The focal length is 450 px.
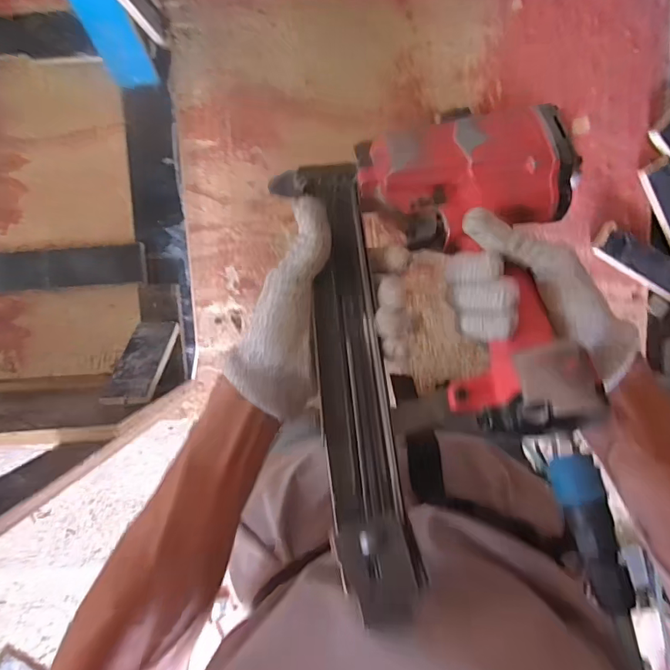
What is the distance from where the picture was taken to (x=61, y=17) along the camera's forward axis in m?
0.65

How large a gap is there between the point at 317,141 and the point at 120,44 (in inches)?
11.90

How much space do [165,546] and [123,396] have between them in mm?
359

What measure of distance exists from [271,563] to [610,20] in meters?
0.84

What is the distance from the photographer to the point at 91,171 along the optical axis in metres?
0.71

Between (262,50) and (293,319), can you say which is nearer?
(293,319)

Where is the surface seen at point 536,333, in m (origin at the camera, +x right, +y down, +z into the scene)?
(0.131, -0.002, 0.293)

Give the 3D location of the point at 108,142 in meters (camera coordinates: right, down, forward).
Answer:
(-0.360, -0.307, 0.710)

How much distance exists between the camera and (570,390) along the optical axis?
0.850ft

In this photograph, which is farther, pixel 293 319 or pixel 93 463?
pixel 93 463

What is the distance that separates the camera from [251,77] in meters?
0.67

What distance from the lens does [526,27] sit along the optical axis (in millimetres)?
641

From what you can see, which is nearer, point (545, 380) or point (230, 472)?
point (545, 380)

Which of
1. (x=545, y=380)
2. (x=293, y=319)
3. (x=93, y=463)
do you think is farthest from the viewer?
(x=93, y=463)

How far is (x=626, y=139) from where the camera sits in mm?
664

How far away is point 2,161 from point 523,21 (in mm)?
834

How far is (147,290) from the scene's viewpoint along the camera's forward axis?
0.72 meters

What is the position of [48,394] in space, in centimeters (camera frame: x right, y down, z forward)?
(-43.2, 8.8, 70.7)

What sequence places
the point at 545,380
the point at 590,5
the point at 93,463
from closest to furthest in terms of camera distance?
the point at 545,380 < the point at 93,463 < the point at 590,5

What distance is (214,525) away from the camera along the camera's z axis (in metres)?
0.32

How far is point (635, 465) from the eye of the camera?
1.009 feet

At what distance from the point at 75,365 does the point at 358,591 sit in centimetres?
69.4

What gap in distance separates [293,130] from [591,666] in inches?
26.89
